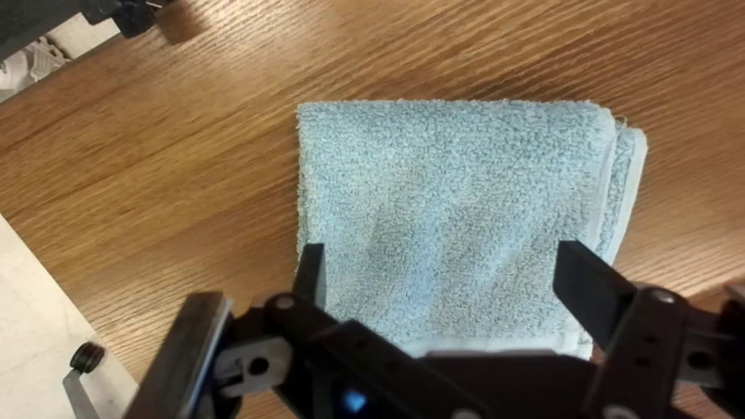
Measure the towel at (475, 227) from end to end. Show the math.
Actual size ≈ 18.3 cm
Edge pixels: (299, 224), (625, 230)
Size in pixels = √((625 - 299)² + (230 - 224)²) = 326 px
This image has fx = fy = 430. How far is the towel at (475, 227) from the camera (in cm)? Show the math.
Depth = focal length × actual size / size in pixels = 430 × 18.3 / 326 = 24.1 cm
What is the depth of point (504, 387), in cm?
8.5
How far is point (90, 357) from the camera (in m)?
1.215
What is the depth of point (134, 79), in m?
0.236
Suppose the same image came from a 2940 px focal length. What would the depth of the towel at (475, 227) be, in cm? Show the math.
Depth = focal length × actual size / size in pixels = 2940 × 18.3 / 326 = 165.0 cm
